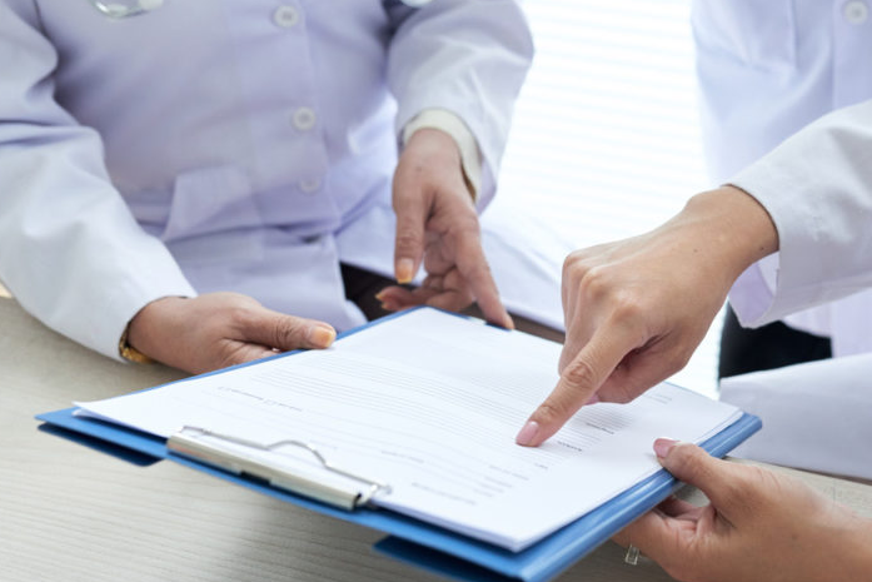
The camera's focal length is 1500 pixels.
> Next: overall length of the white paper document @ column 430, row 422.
From one end to the other, the white paper document @ column 430, row 422 is roughly 30.2 cm.
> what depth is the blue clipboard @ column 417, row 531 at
In this image, the depth of the blue clipboard @ column 417, row 531 is roughly 60.9 cm.
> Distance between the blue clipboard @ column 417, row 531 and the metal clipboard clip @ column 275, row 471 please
The estimated distance from the metal clipboard clip @ column 275, row 471 to the blue clipboard @ column 417, row 531 is 6.7 cm.
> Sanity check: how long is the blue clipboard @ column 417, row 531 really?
Physically, the blue clipboard @ column 417, row 531 is about 28.6 cm in length.
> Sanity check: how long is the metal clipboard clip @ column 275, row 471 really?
The real-world length of the metal clipboard clip @ column 275, row 471 comes to approximately 9.6 cm.
